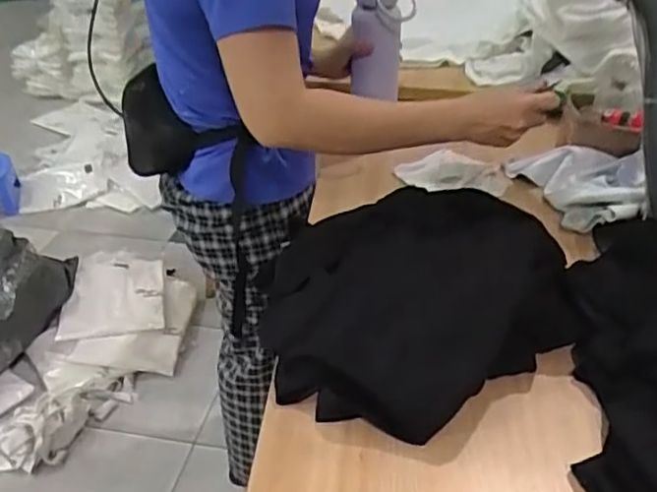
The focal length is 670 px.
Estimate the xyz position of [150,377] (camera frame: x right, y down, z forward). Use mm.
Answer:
(-442, 327, 1663)

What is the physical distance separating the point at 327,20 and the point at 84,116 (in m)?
1.345

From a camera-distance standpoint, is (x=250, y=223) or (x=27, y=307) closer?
(x=250, y=223)

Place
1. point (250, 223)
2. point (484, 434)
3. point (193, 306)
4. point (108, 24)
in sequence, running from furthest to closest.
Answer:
point (108, 24) → point (193, 306) → point (250, 223) → point (484, 434)

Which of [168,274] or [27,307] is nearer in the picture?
[27,307]

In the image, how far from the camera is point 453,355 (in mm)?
640

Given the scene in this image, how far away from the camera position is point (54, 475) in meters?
1.451

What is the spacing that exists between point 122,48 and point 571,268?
227.3 centimetres

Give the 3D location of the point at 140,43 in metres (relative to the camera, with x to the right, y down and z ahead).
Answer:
(-0.720, -0.773, 2.558)

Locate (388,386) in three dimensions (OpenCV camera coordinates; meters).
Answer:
(0.059, 0.136, 0.648)

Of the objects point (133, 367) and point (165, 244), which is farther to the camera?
point (165, 244)

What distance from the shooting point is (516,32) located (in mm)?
1473

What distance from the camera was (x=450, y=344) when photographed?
2.105 feet

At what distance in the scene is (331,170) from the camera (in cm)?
106.9

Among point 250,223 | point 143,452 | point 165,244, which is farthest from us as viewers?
point 165,244

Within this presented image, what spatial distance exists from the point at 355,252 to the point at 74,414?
1.025m

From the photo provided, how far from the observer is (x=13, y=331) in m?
1.639

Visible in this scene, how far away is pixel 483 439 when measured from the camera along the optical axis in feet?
2.101

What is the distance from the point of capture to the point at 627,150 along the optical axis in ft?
3.460

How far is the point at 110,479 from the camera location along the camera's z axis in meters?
1.441

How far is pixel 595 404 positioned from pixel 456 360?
0.517 feet

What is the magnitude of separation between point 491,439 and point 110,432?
3.733 feet

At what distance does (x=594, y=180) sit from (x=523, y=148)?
7.64 inches
